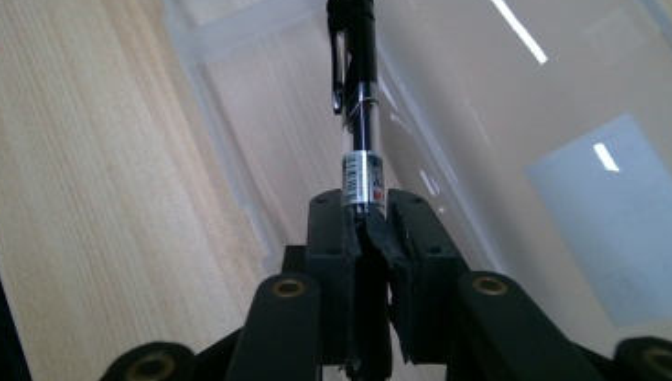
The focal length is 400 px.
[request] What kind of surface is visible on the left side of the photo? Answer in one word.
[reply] Wood
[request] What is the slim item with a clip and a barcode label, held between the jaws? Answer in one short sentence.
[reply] It is a black pen.
[request] The point at 28,237 from the black pen at 356,85, distance in inches? Leave out the unit.
[reply] 6.0
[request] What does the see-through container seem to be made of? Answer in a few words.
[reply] Clear plastic
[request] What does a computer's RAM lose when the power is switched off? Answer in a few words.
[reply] The data stored in it
